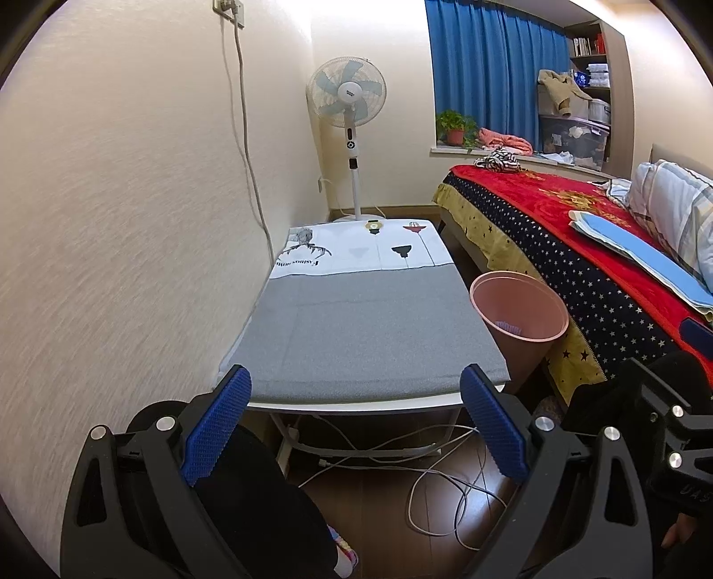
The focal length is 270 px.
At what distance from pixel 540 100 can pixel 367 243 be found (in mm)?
2600

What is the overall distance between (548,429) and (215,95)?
0.610 meters

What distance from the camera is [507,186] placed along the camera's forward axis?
0.858m

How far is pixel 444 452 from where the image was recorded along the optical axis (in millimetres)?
551

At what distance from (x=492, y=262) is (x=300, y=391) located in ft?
2.443

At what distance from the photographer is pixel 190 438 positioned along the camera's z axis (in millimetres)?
62

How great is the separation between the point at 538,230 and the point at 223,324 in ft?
2.508

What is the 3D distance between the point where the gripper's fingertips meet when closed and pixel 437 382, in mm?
288

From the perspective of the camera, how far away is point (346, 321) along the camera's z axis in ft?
1.697

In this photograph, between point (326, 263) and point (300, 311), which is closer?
point (300, 311)

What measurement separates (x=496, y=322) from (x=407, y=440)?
39.2cm

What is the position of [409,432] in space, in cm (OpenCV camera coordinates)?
(12.8, 34.9, 60.5)

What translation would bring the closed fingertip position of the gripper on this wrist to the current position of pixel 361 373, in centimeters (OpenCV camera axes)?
(0.7, 9.2, 27.5)

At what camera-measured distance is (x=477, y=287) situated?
0.603 m

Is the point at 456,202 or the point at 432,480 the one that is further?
the point at 456,202

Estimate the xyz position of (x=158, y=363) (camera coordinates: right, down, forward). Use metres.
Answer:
(-0.247, 0.091, 0.266)

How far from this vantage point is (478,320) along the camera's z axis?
1.581 ft

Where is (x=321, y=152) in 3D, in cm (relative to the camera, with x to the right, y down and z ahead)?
(-24.1, -92.9, 166.8)

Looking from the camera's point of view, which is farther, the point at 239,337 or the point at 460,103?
the point at 460,103

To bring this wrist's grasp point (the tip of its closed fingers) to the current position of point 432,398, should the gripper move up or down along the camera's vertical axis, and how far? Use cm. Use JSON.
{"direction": "down", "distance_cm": 12.1}

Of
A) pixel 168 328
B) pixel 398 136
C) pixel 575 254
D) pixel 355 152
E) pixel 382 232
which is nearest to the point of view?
pixel 168 328

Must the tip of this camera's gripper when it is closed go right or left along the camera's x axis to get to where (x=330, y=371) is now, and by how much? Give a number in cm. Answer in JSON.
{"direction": "left", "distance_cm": 4.2}

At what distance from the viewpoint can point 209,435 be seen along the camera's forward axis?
7.2 cm

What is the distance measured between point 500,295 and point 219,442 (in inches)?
27.93

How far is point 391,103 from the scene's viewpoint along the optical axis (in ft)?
4.866

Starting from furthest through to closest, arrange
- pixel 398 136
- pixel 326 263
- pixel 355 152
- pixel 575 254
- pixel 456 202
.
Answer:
1. pixel 398 136
2. pixel 355 152
3. pixel 456 202
4. pixel 326 263
5. pixel 575 254

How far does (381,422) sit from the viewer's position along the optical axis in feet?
2.085
